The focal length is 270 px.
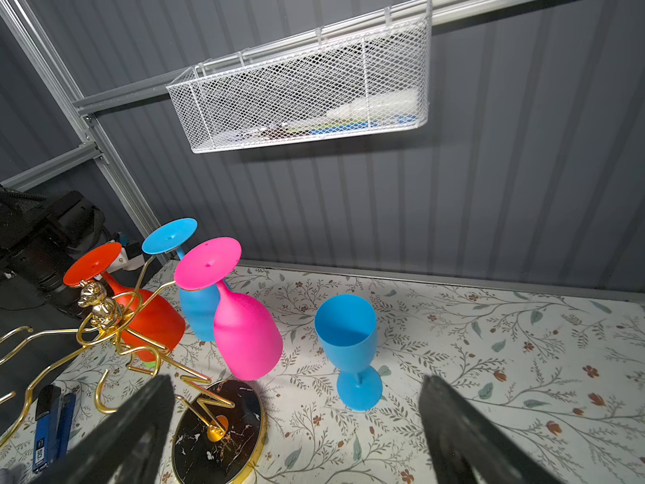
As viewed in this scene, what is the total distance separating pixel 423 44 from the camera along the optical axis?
30.4cm

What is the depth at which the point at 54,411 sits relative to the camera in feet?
1.576

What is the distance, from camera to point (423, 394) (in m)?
0.101

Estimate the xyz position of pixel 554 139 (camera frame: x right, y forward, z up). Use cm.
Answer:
(33.7, 43.0, 14.2)

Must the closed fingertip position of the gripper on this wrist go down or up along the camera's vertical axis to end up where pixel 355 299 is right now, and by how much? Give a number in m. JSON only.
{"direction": "down", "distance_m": 0.029}

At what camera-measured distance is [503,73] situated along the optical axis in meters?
0.396

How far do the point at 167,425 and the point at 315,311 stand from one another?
0.529 metres

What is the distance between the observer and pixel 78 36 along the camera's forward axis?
21.05 inches

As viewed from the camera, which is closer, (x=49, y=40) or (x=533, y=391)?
(x=533, y=391)

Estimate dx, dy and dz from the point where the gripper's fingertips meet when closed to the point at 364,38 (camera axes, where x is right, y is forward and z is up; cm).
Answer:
(5.6, 20.6, 25.9)

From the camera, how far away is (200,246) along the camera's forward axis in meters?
0.311

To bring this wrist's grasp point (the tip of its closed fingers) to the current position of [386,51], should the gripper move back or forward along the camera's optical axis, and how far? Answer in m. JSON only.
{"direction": "forward", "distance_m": 0.215}

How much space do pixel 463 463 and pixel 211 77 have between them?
0.460 metres

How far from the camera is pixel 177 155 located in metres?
0.655

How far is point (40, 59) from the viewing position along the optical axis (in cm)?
55.8

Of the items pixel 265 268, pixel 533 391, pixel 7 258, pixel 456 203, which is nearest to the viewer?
pixel 7 258

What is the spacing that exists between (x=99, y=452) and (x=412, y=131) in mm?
512

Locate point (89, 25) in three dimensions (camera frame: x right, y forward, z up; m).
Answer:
(-0.489, 0.512, 0.426)

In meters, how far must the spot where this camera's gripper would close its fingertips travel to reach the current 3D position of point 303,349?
0.470

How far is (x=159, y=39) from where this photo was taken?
0.492 meters

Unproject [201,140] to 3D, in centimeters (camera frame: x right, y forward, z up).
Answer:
(-21.1, 44.8, 16.4)

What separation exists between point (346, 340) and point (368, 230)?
0.266 meters

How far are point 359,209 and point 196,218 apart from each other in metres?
0.490

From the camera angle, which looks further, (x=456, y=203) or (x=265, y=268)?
(x=265, y=268)

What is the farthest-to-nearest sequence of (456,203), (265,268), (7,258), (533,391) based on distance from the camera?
(265,268)
(456,203)
(533,391)
(7,258)

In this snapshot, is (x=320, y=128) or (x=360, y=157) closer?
(x=320, y=128)

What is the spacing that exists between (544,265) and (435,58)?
41.6cm
